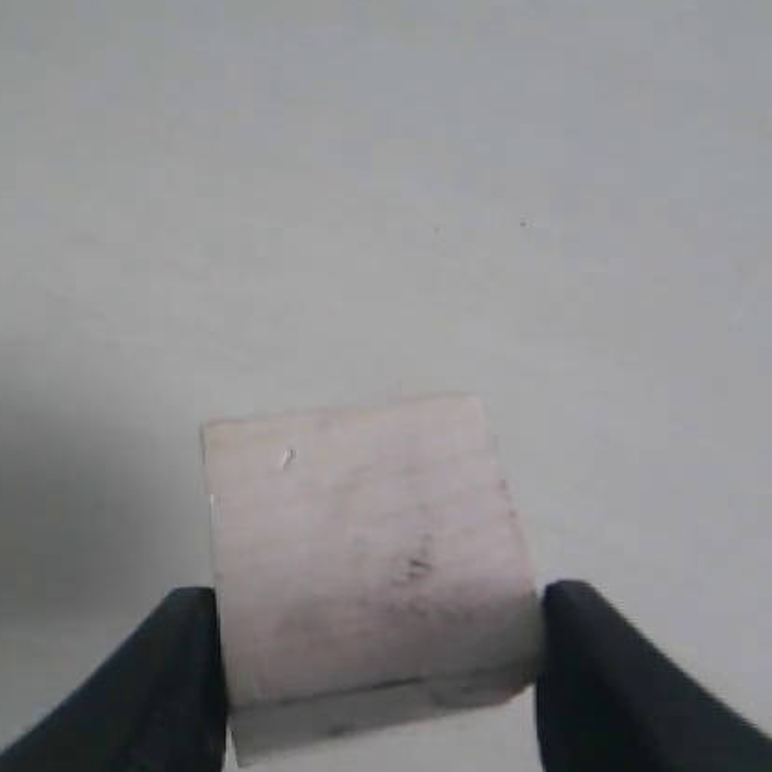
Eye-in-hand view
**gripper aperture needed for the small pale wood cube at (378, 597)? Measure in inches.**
around 1.5 inches

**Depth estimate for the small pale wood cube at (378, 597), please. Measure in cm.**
around 11.2 centimeters

